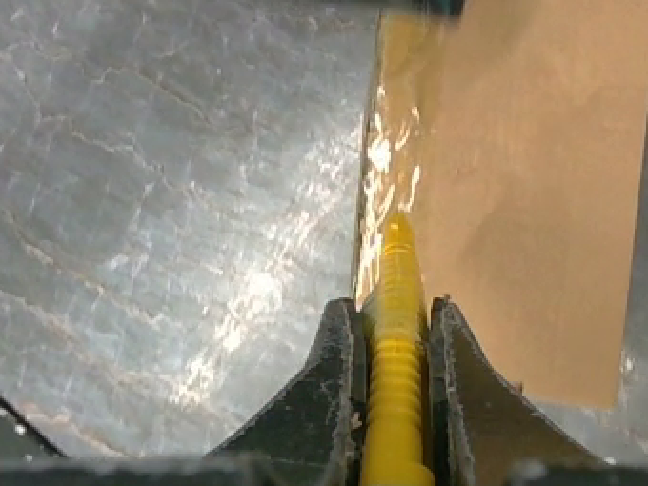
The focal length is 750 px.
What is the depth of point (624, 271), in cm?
24.4
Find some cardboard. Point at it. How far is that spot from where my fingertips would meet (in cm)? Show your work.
Where the fingertips would meet: at (400, 321), depth ≈ 14.9 cm
Cardboard: at (511, 109), depth ≈ 25.0 cm
Ahead = object depth − fingertip depth = 25.0 − 14.9 = 10.1 cm
Right of the fingertips ≈ 3.6 cm
Down from the fingertips ≈ -5.9 cm
Total distance = √(ahead² + right² + down²) = √(10.1² + 3.6² + (-5.9)²) = 12.2 cm
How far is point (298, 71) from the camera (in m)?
0.32
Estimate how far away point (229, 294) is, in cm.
32.0
